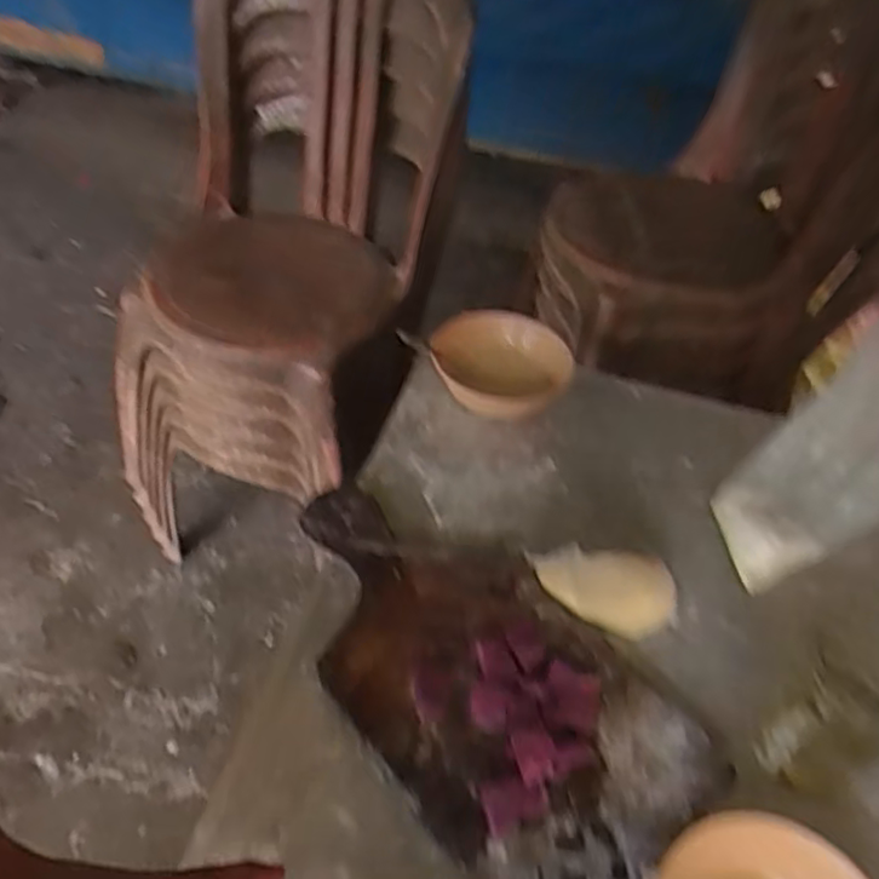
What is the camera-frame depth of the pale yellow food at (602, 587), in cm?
61.1
